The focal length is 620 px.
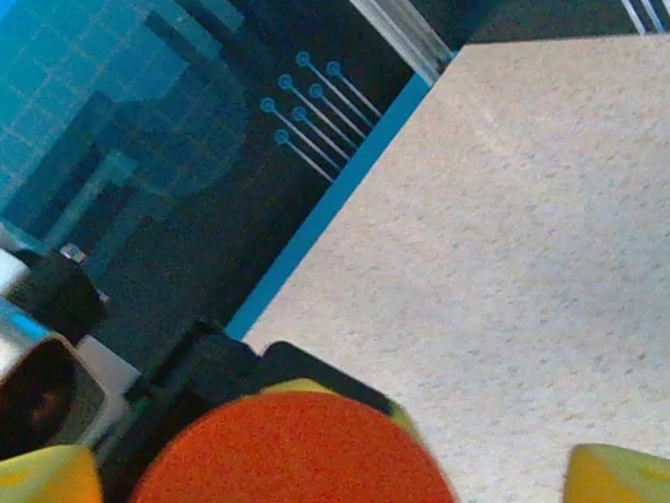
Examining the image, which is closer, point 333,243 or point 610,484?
point 610,484

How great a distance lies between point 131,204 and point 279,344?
0.595 meters

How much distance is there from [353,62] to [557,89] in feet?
0.973

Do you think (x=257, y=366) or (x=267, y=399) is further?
(x=257, y=366)

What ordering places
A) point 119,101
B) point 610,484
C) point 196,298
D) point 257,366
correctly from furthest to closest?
point 196,298 > point 119,101 > point 257,366 > point 610,484

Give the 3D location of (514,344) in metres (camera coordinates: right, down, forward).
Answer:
(0.131, 0.068, 0.454)

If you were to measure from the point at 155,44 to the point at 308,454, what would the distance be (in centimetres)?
68.5

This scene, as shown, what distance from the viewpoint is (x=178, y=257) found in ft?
2.498

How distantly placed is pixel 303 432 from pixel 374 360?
0.469 metres

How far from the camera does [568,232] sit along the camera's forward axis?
480 millimetres

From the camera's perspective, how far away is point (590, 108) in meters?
0.541

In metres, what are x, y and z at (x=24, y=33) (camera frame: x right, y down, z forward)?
(-0.324, -0.227, 0.630)

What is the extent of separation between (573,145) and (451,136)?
166mm

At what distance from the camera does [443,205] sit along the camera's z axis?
61.1cm

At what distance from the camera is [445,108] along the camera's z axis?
2.352 ft

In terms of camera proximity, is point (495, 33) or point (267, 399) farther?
point (495, 33)

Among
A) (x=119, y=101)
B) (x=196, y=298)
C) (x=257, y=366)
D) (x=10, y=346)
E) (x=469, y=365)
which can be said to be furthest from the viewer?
(x=196, y=298)

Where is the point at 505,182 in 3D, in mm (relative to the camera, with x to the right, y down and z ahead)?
(155, -63, 567)

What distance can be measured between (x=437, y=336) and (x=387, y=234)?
16.7cm

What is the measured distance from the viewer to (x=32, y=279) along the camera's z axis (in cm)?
13.4

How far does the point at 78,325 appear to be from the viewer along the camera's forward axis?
143mm

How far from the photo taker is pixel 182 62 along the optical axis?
0.707 m

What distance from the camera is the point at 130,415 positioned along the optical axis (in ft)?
0.569
